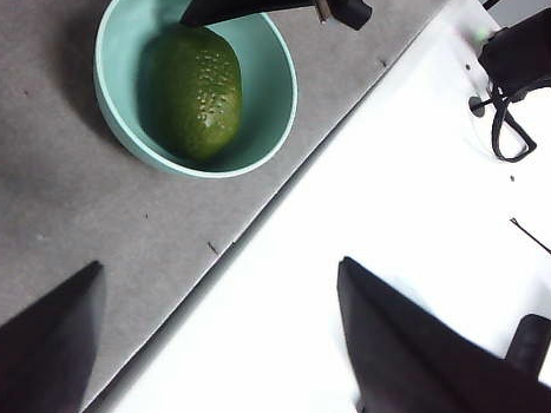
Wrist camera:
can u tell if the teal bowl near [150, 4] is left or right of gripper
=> Easy: left.
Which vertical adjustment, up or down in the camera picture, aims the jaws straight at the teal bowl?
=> Up from the camera's view.
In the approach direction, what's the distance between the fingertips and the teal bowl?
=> Close to 0.217 meters.
